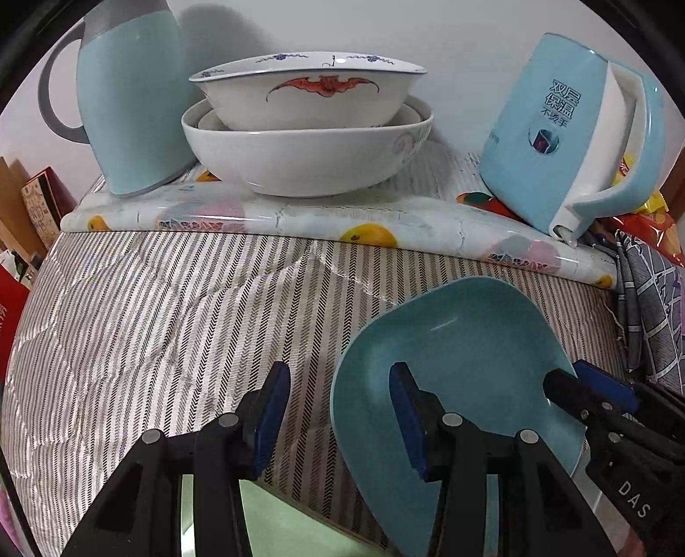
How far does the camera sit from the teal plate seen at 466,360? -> The depth is 5.5in.
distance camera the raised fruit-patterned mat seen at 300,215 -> Around 6.7in.
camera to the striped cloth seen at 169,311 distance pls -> Its depth is about 5.9in.
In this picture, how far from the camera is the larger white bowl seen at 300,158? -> The camera is 5.2in from the larger white bowl seen at 300,158.
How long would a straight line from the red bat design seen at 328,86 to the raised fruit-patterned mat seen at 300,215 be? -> I get 3.3in.
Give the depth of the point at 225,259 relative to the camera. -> Roughly 6.8in.
